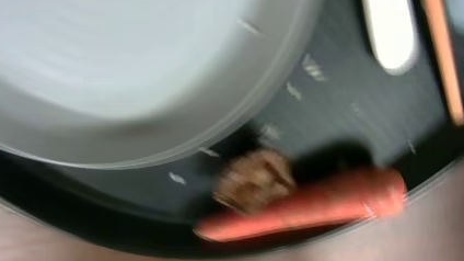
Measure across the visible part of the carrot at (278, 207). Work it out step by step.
Real size ≈ 12.7 cm
Edge pixels: (202, 220), (405, 187)
Size in the image = sqrt((405 - 202)^2 + (220 - 187)^2) = 206 px
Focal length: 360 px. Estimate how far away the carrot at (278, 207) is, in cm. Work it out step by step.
Depth = focal length * real size / size in the image = 360 * 12.7 / 206 = 22.2 cm
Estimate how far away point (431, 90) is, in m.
0.211
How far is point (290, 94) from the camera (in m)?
0.199
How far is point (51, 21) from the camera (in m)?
0.160
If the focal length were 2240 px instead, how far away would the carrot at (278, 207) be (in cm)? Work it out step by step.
Depth = focal length * real size / size in the image = 2240 * 12.7 / 206 = 138.1 cm
